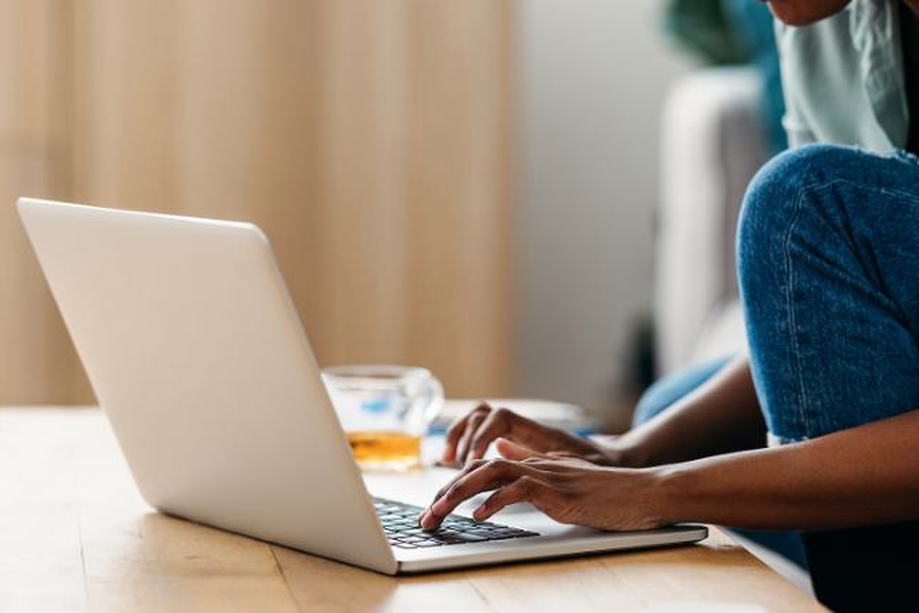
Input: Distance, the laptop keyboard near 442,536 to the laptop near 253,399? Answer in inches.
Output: Roughly 5.0 in.
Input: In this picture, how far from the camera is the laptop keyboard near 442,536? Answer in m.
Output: Roughly 1.282 m.
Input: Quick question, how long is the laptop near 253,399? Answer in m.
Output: Roughly 0.389 m.
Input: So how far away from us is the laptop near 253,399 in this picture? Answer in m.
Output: Roughly 1.247 m.
